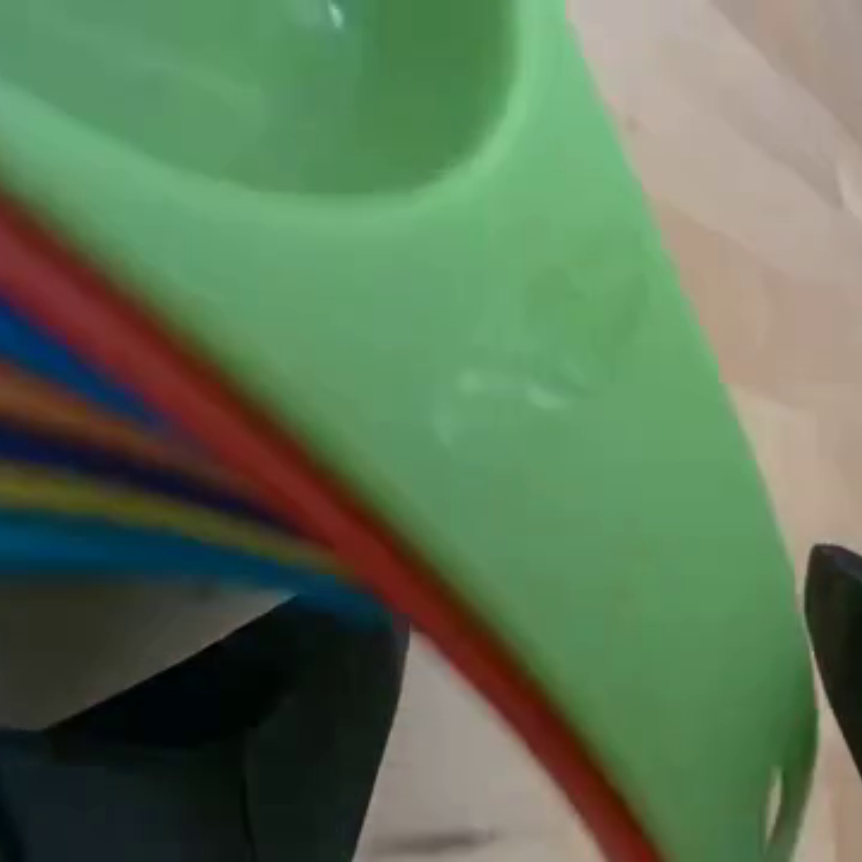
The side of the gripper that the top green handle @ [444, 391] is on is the left.
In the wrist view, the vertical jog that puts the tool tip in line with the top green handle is 4.0 cm up.
